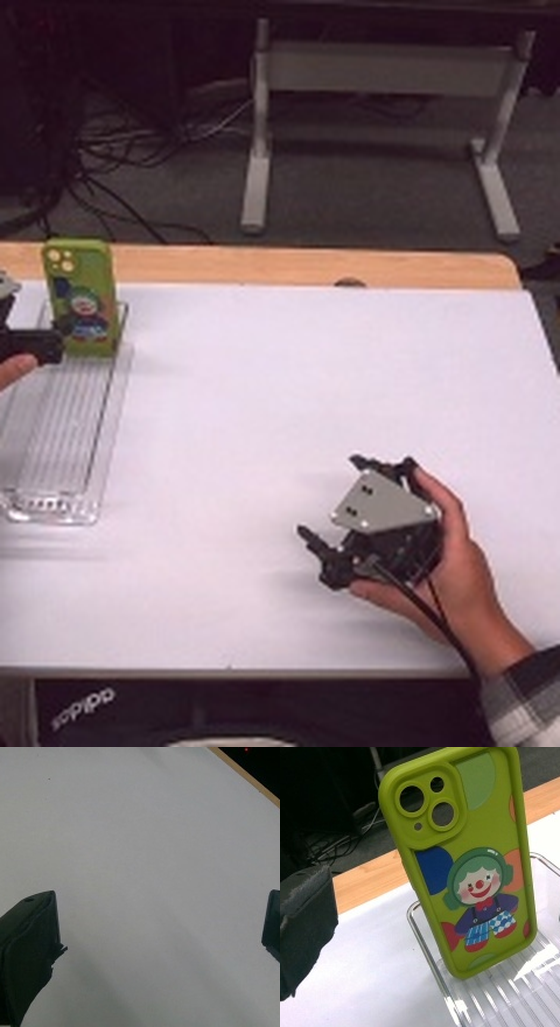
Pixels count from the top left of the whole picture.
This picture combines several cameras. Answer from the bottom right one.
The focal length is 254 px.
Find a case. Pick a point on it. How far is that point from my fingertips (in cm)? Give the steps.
Where the fingertips would meet: at (453, 891), depth ≈ 11.2 cm
Case: at (467, 857), depth ≈ 14.8 cm
Forward = object depth - fingertip depth = 14.8 - 11.2 = 3.6 cm
Right of the fingertips ≈ 1.2 cm
Down from the fingertips ≈ -1.9 cm
Distance = √(forward² + right² + down²) = √(3.6² + 1.2² + (-1.9)²) = 4.2 cm
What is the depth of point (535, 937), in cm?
20.9
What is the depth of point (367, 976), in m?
0.218
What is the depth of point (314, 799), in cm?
142.4
